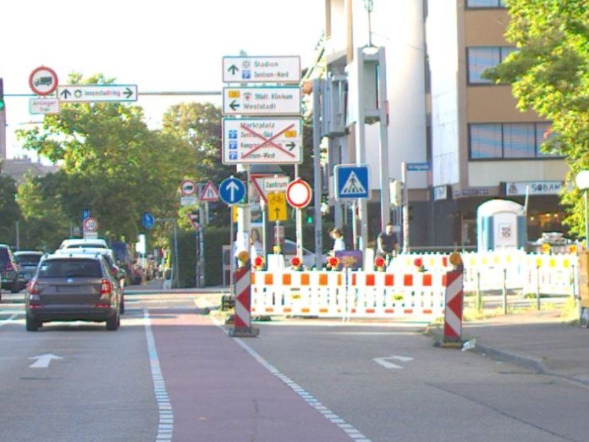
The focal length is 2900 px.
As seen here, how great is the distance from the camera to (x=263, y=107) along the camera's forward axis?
70.7 meters

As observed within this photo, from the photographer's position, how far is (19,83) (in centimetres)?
7022

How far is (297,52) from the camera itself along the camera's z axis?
7080cm

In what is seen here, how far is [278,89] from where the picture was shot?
70774mm
